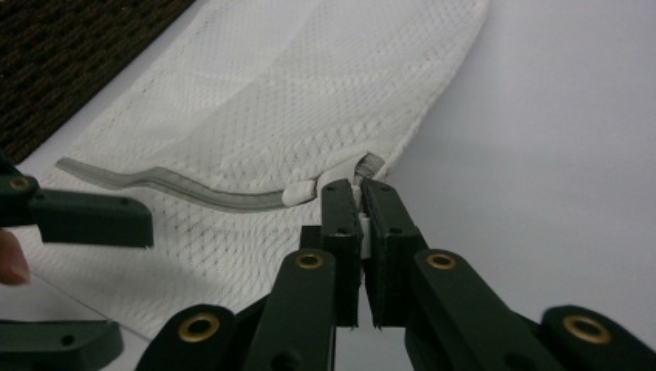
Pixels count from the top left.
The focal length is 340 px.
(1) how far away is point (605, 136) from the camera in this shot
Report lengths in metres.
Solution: 0.170
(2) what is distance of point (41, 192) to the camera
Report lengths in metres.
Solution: 0.142
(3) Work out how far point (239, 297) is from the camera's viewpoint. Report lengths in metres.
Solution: 0.163
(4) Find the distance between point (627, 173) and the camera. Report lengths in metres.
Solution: 0.156
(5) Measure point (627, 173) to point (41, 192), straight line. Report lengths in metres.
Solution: 0.263
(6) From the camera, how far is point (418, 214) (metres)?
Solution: 0.170
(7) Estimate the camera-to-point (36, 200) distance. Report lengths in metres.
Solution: 0.137
